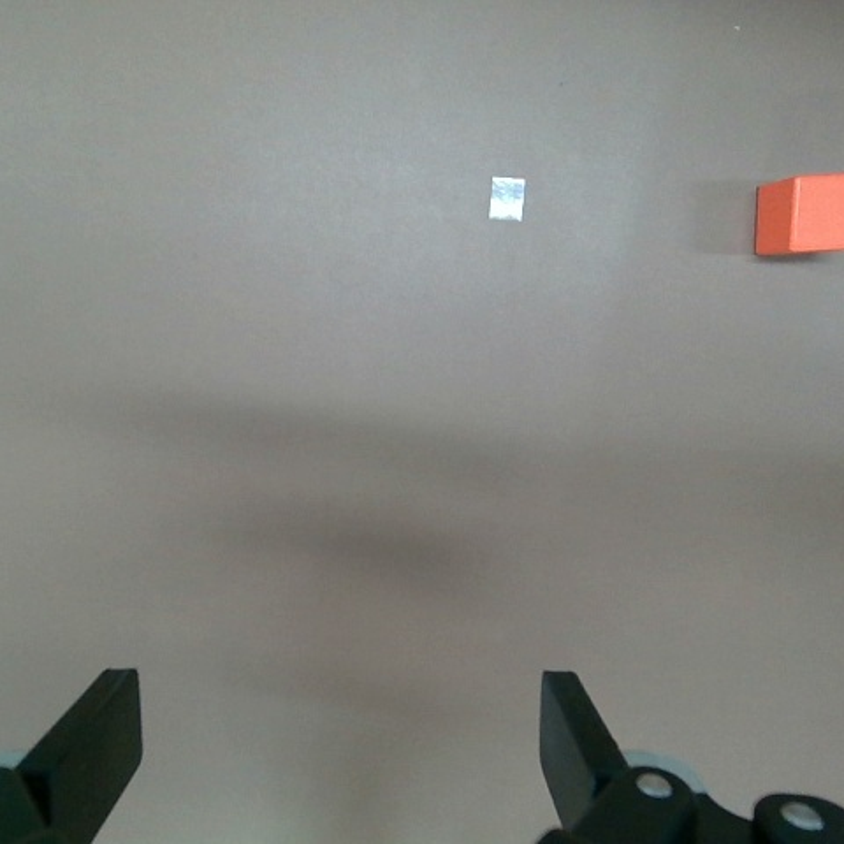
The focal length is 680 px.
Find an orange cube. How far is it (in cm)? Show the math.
Pixel: (807, 211)
Edge pixels: (811, 174), (811, 252)
Size in the image = 252 − 174 = 78 px
Real size ≈ 5.0 cm
Distance from the camera = focal length × real size ÷ size in the image = 680 × 5.0 ÷ 78 = 43.6 cm
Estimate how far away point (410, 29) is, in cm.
47.6
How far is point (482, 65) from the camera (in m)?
0.48
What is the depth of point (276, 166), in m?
0.49
